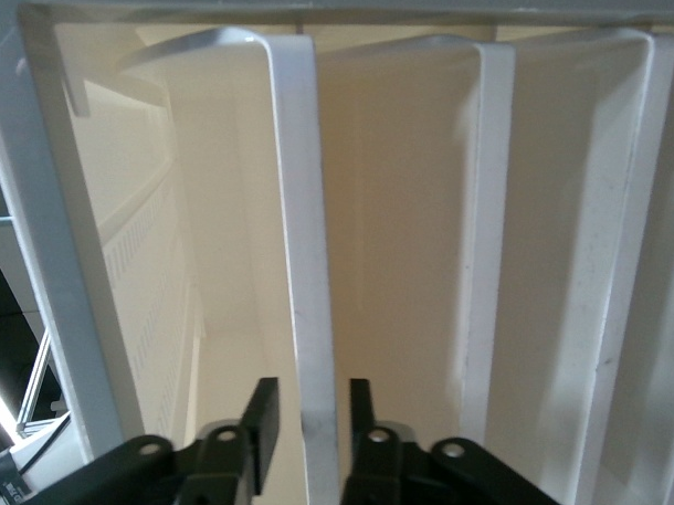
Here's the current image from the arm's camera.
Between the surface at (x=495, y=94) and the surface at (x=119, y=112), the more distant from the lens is the surface at (x=119, y=112).
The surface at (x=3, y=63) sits 96 mm from the camera.
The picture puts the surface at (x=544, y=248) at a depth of 206 mm.
